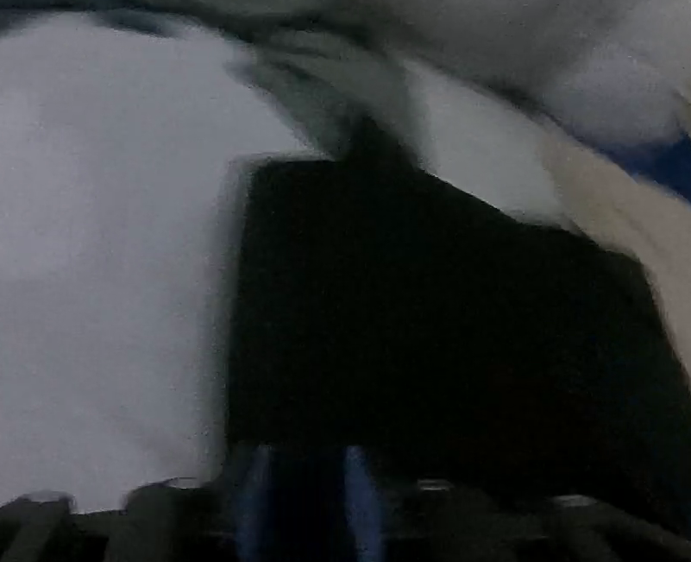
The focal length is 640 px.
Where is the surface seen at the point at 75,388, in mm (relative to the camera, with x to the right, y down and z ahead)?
(-82, 33, 183)

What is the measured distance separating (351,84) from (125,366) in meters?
0.360

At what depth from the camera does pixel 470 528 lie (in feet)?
0.266

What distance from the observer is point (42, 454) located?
161 mm

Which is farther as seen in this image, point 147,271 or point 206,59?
point 206,59

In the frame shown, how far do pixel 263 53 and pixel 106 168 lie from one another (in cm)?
26.2

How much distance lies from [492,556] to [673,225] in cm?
58.1

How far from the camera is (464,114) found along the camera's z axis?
2.392 feet

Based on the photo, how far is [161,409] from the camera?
0.646ft

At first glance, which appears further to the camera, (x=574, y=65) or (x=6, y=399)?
(x=574, y=65)

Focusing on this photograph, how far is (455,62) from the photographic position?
2.837 ft

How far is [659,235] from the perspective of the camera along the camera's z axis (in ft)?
1.746

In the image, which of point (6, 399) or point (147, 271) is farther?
point (147, 271)

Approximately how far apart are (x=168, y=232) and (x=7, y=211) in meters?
0.071

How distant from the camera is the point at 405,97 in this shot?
552 mm

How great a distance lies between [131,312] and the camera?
0.724 feet

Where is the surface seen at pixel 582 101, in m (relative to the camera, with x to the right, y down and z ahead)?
(0.378, -0.284, 0.948)

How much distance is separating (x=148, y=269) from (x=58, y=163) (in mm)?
70

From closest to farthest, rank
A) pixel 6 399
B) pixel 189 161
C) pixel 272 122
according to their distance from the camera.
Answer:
pixel 6 399
pixel 189 161
pixel 272 122

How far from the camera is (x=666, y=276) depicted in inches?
19.15

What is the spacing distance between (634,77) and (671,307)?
59.6 centimetres

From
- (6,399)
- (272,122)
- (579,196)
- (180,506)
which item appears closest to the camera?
(180,506)

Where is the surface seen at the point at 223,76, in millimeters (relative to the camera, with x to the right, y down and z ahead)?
(-82, -140, 421)
